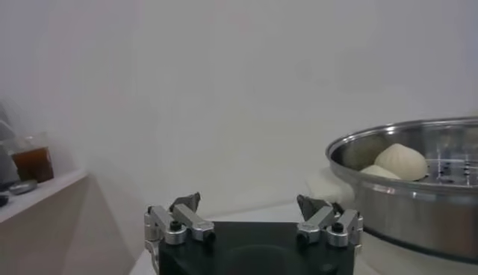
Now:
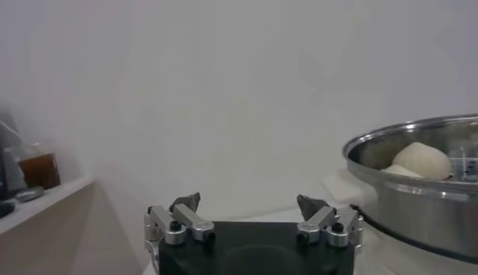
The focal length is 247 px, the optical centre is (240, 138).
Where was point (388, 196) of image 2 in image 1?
[365, 194]
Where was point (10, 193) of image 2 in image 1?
[4, 185]
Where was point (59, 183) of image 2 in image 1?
[52, 177]
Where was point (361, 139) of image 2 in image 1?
[345, 140]
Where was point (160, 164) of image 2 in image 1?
[153, 159]
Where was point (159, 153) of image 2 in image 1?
[152, 149]
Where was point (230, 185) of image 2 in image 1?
[221, 181]
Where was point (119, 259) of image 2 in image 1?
[111, 251]
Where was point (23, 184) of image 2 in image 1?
[16, 177]
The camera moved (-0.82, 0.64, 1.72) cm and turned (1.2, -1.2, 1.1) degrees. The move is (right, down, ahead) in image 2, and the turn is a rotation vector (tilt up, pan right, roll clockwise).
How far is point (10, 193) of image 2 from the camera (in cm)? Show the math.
Match in image 1: (4, 185)
Lens distortion: small
Without the rotation = (4, 185) rotated by (-1.2, 1.2, -1.1) degrees = (14, 194)
Disparity in x = 14 - 10 = 4 px, too small to triangulate
Depth by eye ≈ 59.5 cm
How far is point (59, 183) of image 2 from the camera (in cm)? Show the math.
Match in image 1: (52, 177)
Lens distortion: small
Without the rotation = (52, 177) rotated by (-1.2, 1.2, -1.1) degrees = (60, 185)
Disparity in y = 185 - 183 = 2 px, too small to triangulate
Depth by eye ≈ 64.9 cm
